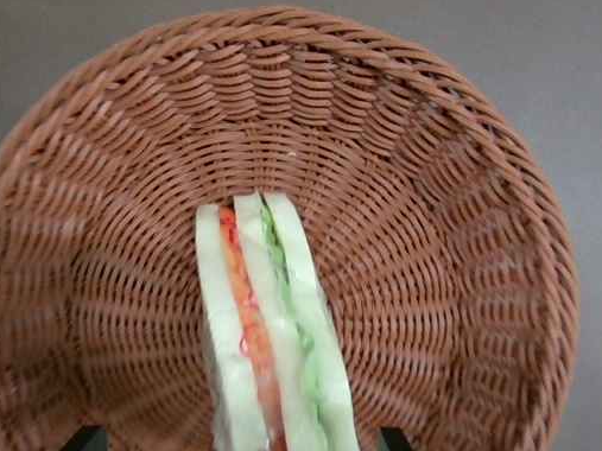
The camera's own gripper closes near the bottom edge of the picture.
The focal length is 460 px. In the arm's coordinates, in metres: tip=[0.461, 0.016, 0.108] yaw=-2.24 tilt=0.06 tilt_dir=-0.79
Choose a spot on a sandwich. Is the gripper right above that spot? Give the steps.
Sandwich: pixel (273, 376)
Going straight down, the gripper lands at: (247, 426)
Offset right in the picture ≈ 0.011 m
Offset up in the picture ≈ 0.017 m
Picture right, in the arm's axes = (cos(yaw), sin(yaw)) = (cos(-2.24), sin(-2.24)) = (-0.620, -0.784)
Picture up, in the arm's axes = (-sin(yaw), cos(yaw)) = (0.784, -0.620)
Move = offset right × picture right + offset up × picture up = 0.011 × (-0.620, -0.784) + 0.017 × (0.784, -0.620) = (0.007, -0.019) m
New position = tip + move = (0.461, 0.016) + (0.007, -0.019) = (0.468, -0.003) m
Distance to move = √(0.007² + (-0.019)²) = 0.02025 m
Lined up (within 0.02 m)? 0.02025 ≥ 0.02, so no
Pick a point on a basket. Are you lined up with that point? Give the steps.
Basket: pixel (467, 197)
Going straight down, the gripper lands at: (247, 426)
Offset right in the picture ≈ 0.105 m
Offset up in the picture ≈ 0.088 m
Picture right, in the arm's axes = (cos(yaw), sin(yaw)) = (cos(-2.24), sin(-2.24)) = (-0.620, -0.784)
Picture up, in the arm's axes = (-sin(yaw), cos(yaw)) = (0.784, -0.620)
Move = offset right × picture right + offset up × picture up = 0.105 × (-0.620, -0.784) + 0.088 × (0.784, -0.620) = (0.004, -0.137) m
New position = tip + move = (0.461, 0.016) + (0.004, -0.137) = (0.465, -0.121) m
Distance to move = √(0.004² + (-0.137)²) = 0.137 m
Lined up (within 0.02 m)? 0.137 ≥ 0.02, so no
